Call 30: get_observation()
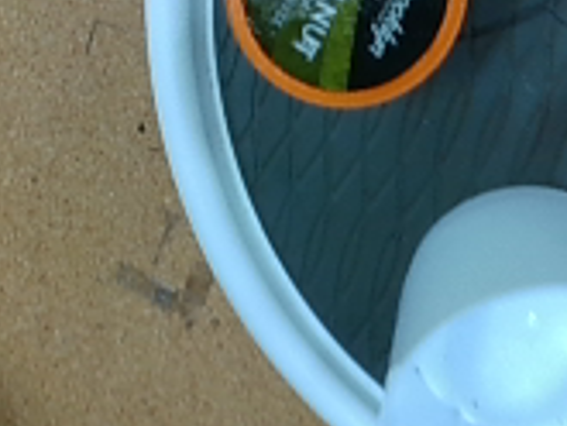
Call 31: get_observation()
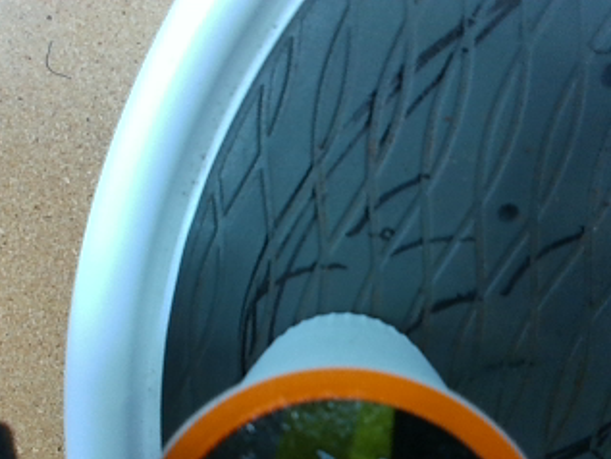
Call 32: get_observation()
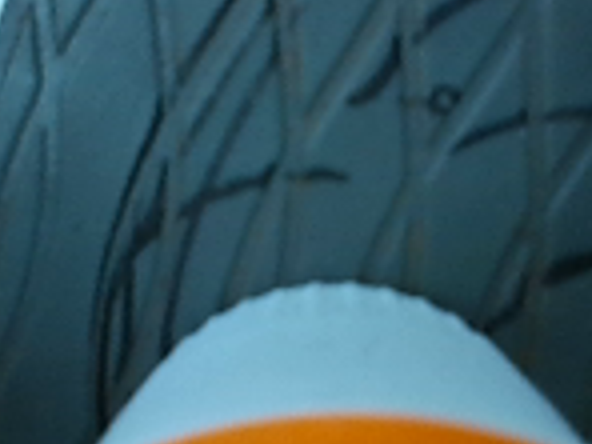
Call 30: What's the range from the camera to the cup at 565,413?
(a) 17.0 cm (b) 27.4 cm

(b) 27.4 cm

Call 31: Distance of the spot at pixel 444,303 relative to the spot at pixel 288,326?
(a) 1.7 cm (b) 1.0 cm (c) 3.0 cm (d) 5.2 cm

(c) 3.0 cm

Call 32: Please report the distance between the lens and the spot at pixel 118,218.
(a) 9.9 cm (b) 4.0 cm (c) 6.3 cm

(a) 9.9 cm

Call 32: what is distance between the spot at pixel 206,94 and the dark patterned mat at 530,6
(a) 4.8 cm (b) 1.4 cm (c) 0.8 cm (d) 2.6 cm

(d) 2.6 cm

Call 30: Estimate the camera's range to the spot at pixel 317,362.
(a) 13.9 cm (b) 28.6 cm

(b) 28.6 cm

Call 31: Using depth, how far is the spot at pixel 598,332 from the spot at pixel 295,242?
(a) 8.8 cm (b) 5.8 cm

(b) 5.8 cm

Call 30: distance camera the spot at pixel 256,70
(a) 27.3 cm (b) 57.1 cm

(a) 27.3 cm

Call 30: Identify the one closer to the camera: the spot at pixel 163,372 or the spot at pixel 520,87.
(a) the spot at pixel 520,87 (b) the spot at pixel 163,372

(a) the spot at pixel 520,87

